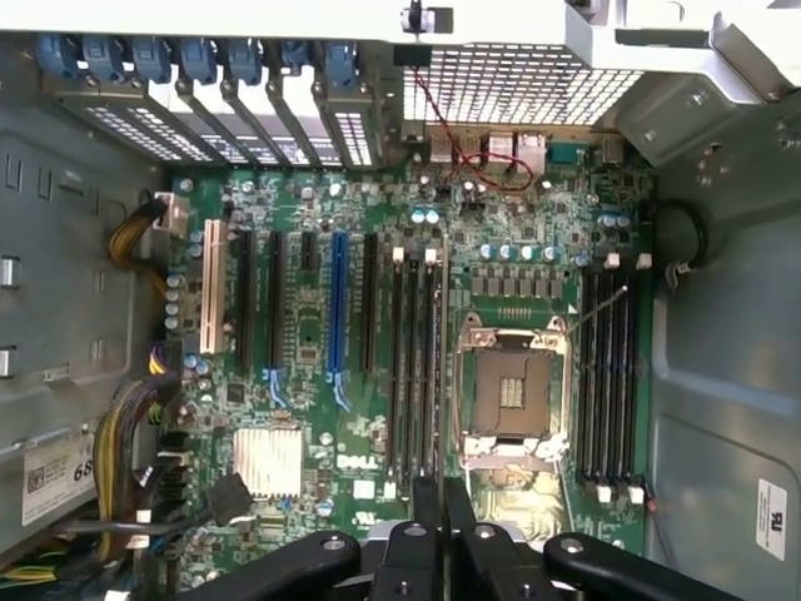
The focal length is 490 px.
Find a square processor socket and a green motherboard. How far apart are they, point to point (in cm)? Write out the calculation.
Square processor socket: pixel (513, 378), depth ≈ 32.5 cm
Green motherboard: pixel (404, 309), depth ≈ 32.6 cm
Gap across the image ≈ 8.5 cm
Depth gap = 32.6 - 32.5 = 0.1 cm
Distance = √(gap across the image² + depth gap²) = √(8.5² + 0.1²) = 8.5 cm
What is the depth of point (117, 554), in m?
0.260
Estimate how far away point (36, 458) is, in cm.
22.8
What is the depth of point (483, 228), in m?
0.328
